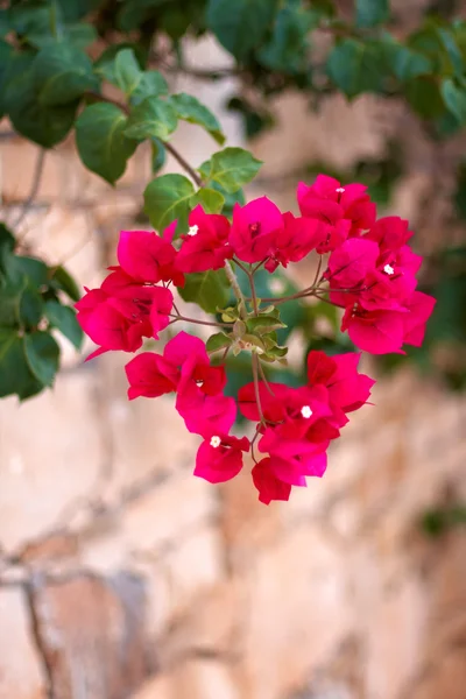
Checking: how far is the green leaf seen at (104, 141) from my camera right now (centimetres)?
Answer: 64.7
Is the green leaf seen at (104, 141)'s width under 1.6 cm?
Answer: No.
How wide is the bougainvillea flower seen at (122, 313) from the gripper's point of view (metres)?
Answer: 0.046
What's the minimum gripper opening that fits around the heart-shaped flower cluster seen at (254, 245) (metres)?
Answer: 0.154
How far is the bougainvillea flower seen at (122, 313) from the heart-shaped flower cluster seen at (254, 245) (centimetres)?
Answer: 7.3
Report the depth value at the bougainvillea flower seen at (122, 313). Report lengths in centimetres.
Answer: 54.0
